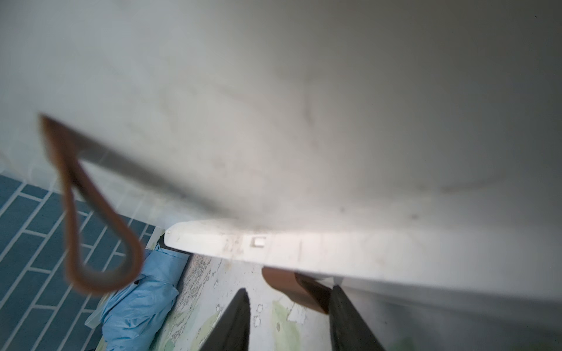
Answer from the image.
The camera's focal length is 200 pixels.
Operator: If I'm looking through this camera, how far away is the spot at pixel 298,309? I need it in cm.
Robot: 13.8cm.
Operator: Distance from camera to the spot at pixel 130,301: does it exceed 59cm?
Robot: No.
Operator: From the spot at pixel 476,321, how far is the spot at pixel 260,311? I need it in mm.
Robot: 135mm.
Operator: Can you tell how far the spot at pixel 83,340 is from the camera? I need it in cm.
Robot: 46.3cm.
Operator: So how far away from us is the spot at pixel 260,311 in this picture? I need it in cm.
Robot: 16.1cm.
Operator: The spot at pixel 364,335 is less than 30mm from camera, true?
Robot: No.
